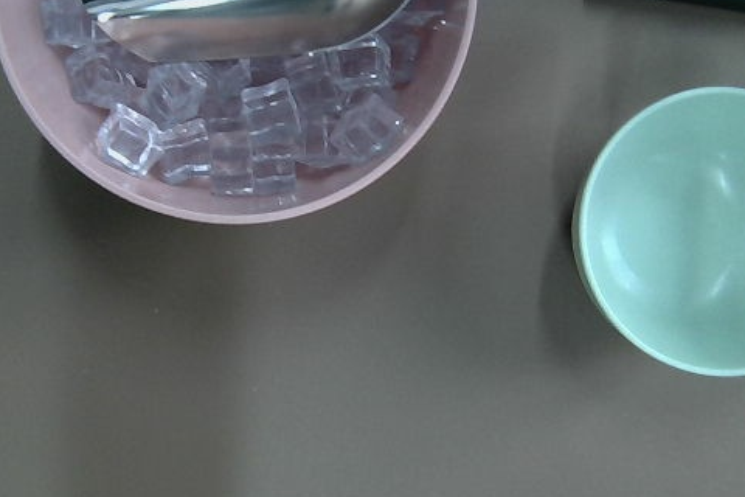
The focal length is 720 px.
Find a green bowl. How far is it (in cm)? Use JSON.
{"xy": [696, 219], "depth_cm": 38.5}
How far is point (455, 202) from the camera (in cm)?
39.0
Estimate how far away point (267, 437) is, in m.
0.383
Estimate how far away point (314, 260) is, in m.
0.387
